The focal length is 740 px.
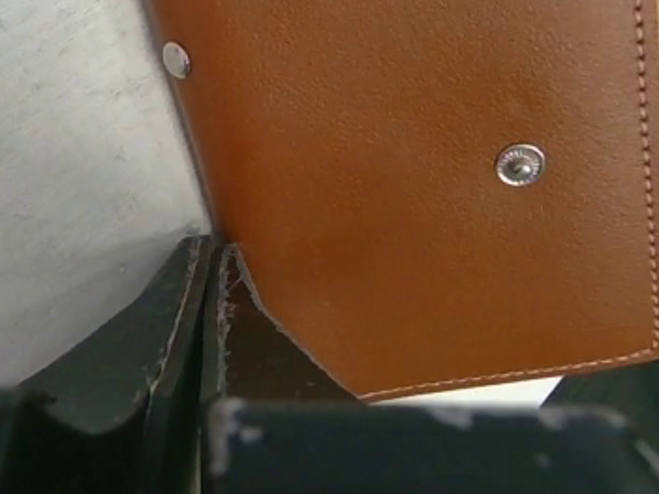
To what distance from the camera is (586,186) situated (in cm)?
13.7

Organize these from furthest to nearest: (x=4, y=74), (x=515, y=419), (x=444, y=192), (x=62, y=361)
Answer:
1. (x=444, y=192)
2. (x=4, y=74)
3. (x=62, y=361)
4. (x=515, y=419)

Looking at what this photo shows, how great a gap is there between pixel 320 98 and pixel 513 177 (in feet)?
0.123

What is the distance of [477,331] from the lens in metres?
0.154

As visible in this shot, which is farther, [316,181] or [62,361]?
[316,181]

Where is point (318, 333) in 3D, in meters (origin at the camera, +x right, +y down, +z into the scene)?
(-0.003, 0.018, 0.158)

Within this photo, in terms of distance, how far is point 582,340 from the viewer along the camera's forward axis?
0.505 feet

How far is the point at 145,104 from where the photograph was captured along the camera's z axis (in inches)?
5.28

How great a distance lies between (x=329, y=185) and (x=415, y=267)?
2.4cm

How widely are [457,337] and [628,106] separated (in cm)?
5.5

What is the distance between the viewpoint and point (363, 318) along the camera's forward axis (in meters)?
0.155

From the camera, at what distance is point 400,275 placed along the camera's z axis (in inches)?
5.85

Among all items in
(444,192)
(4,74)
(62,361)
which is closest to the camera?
(62,361)

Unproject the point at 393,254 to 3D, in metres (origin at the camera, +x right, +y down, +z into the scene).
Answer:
(0.012, 0.001, 0.146)

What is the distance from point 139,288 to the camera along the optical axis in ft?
0.473

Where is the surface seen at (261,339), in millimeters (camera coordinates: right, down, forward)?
(-9, 12, 95)

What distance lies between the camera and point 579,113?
0.428 feet

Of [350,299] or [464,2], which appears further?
[350,299]

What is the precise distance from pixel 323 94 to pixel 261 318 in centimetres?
4.6

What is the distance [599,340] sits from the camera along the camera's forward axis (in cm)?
15.4

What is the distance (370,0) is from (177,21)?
34 mm

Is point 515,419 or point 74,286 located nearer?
point 515,419
